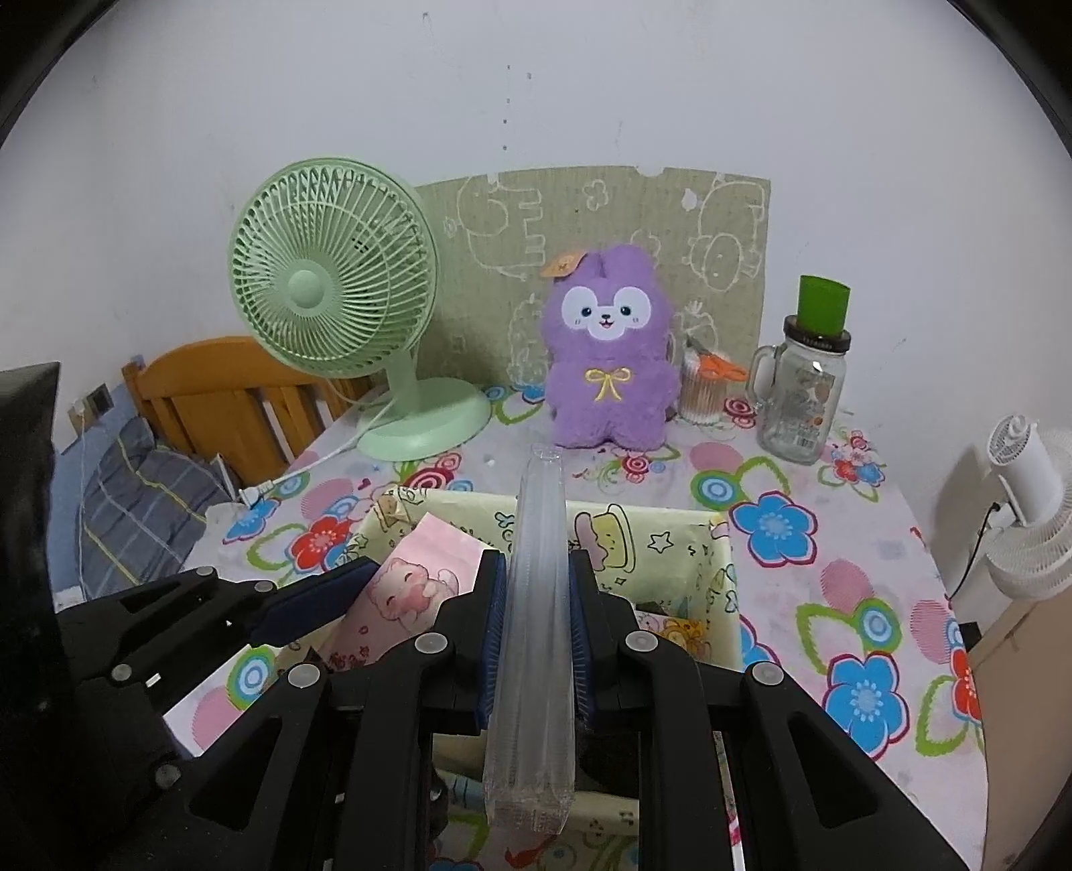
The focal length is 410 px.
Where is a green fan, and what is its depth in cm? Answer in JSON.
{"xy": [333, 246], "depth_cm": 26.8}
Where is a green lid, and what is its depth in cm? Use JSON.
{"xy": [824, 301], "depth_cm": 28.2}
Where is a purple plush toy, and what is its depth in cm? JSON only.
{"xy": [612, 382], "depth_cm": 38.5}
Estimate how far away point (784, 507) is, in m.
0.322
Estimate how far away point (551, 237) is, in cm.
43.4
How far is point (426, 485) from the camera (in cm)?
39.9
